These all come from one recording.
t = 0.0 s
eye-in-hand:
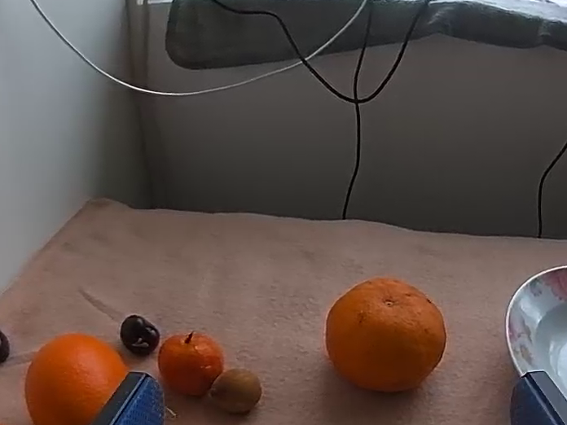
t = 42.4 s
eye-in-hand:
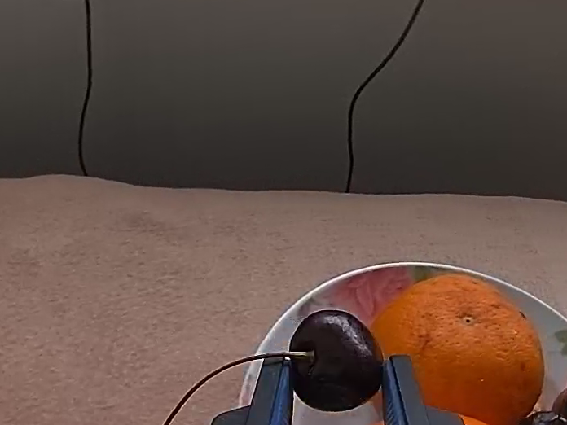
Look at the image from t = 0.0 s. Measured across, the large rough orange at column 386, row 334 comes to 7.2 centimeters.
